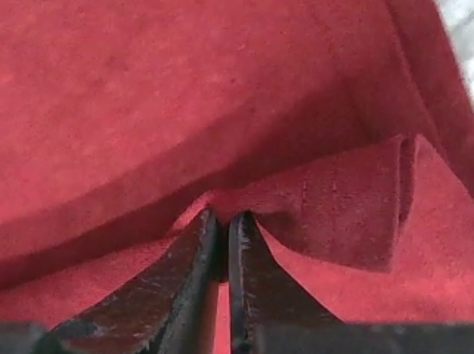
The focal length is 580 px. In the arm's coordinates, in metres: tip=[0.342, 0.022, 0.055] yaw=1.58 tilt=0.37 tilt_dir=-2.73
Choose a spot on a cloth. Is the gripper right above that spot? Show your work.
Cloth: at (61, 28)
Going straight down, the gripper lands at: (251, 139)
Gap right in the picture ≈ -0.058 m
Gap up in the picture ≈ 0.036 m
Picture right, in the arm's axes = (cos(yaw), sin(yaw)) = (cos(1.58), sin(1.58)) = (-0.009, 1.000)
Picture up, in the arm's axes = (-sin(yaw), cos(yaw)) = (-1.000, -0.009)
Move = gap right × picture right + gap up × picture up = -0.058 × (-0.009, 1.000) + 0.036 × (-1.000, -0.009) = (-0.035, -0.058) m
Target = tip + move = (0.342, 0.022) + (-0.035, -0.058) = (0.307, -0.036) m
Distance to move = √((-0.035)² + (-0.058)²) = 0.068 m
Lined up (within 0.02 m)? 0.068 ≥ 0.02, so no
